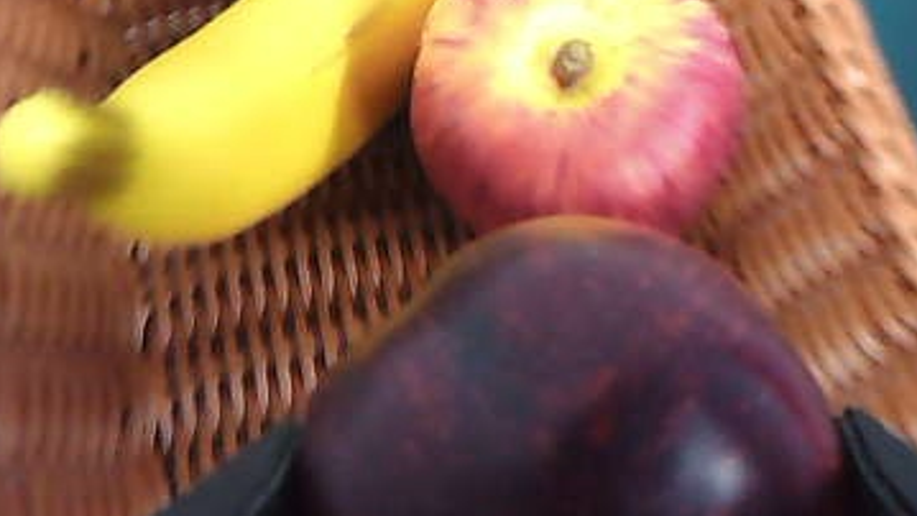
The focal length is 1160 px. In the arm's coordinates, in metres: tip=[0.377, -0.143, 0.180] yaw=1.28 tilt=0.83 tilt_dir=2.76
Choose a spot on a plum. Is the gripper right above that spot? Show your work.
Plum: at (575, 499)
Spot straight below the gripper: (585, 448)
Offset right in the image ≈ -0.003 m
Offset up in the image ≈ -0.009 m
Image right, in the arm's axes = (cos(yaw), sin(yaw)) = (cos(1.28), sin(1.28)) = (0.287, 0.958)
Image up, in the arm's axes = (-sin(yaw), cos(yaw)) = (-0.958, 0.287)
Move = offset right * image right + offset up * image up = -0.003 * (0.287, 0.958) + (-0.009) * (-0.958, 0.287) = (0.008, -0.005) m
New position = tip + move = (0.377, -0.143) + (0.008, -0.005) = (0.385, -0.148) m
Distance to move = sqrt(0.008^2 + (-0.005)^2) = 0.009 m
Lined up (within 0.02 m)? 0.009 < 0.02, so yes
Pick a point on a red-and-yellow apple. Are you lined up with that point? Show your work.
Red-and-yellow apple: at (575, 75)
Spot straight below the gripper: (585, 448)
Offset right in the image ≈ 0.006 m
Offset up in the image ≈ 0.089 m
Image right, in the arm's axes = (cos(yaw), sin(yaw)) = (cos(1.28), sin(1.28)) = (0.287, 0.958)
Image up, in the arm's axes = (-sin(yaw), cos(yaw)) = (-0.958, 0.287)
Move = offset right * image right + offset up * image up = 0.006 * (0.287, 0.958) + 0.089 * (-0.958, 0.287) = (-0.084, 0.031) m
New position = tip + move = (0.377, -0.143) + (-0.084, 0.031) = (0.293, -0.112) m
Distance to move = sqrt((-0.084)^2 + 0.031^2) = 0.090 m
Lined up (within 0.02 m)? 0.090 >= 0.02, so no
